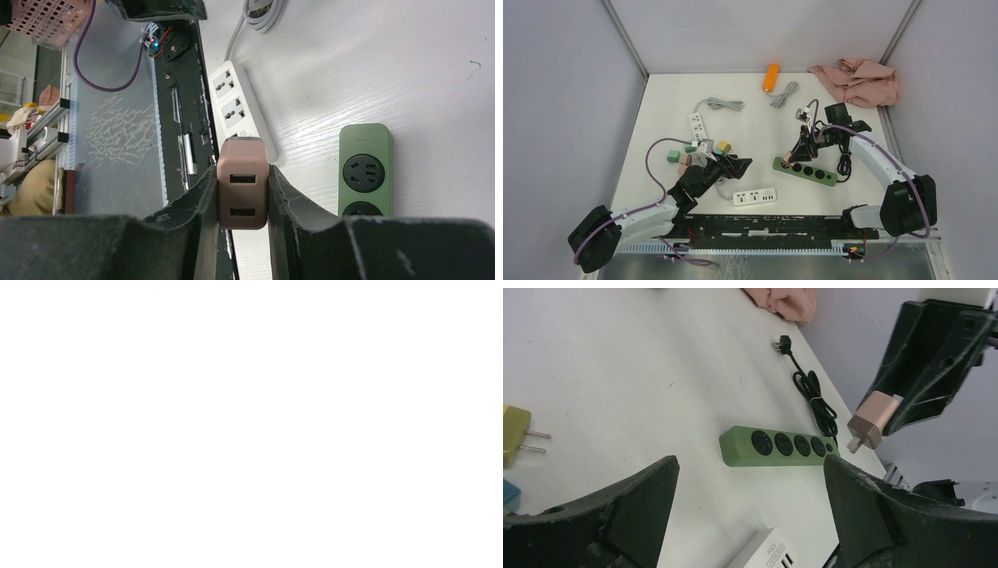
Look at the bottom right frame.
Does the end effector need a leftward or rightward shift to align with the plug at column 872, row 421?
right
what's the forward distance to the plug at column 872, row 421 from the fingertips along the gripper's axis
7.0cm
